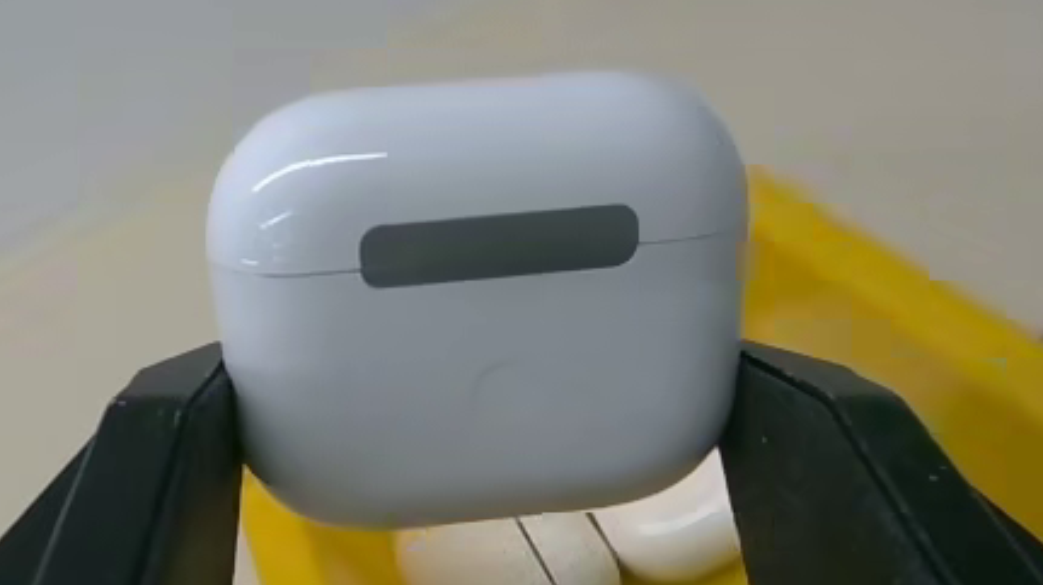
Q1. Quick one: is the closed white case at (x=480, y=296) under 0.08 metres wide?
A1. Yes

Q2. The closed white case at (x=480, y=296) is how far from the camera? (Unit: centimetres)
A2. 8.4 centimetres.

